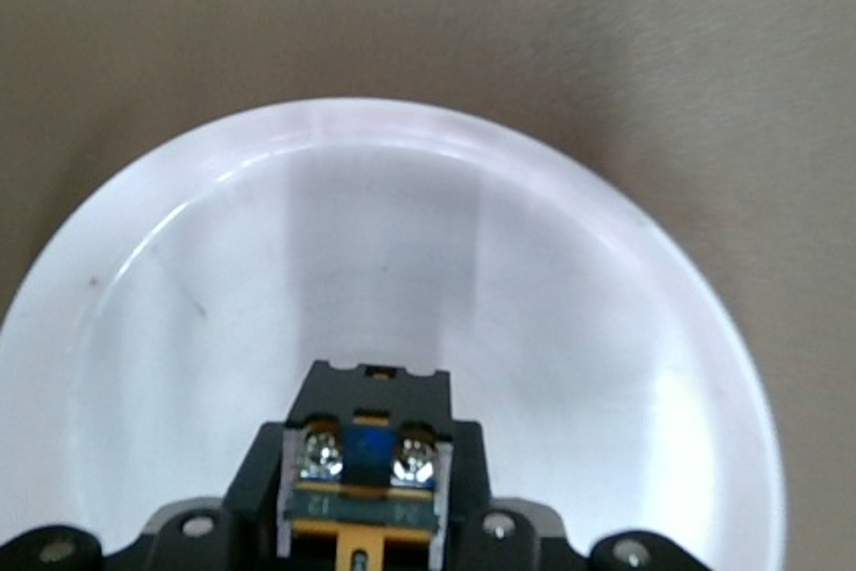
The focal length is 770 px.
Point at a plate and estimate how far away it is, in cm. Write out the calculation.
Position in the image: (351, 231)
Edges: (10, 309), (754, 368)
Apparent span = √((754 - 10)² + (368 - 309)²) = 746 px
True span ≈ 16.9 cm
Distance from the camera = focal length · true span / apparent span = 770 · 16.9 / 746 = 17.4 cm
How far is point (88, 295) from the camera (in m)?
0.182
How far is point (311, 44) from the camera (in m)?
0.178
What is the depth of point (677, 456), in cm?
17.4
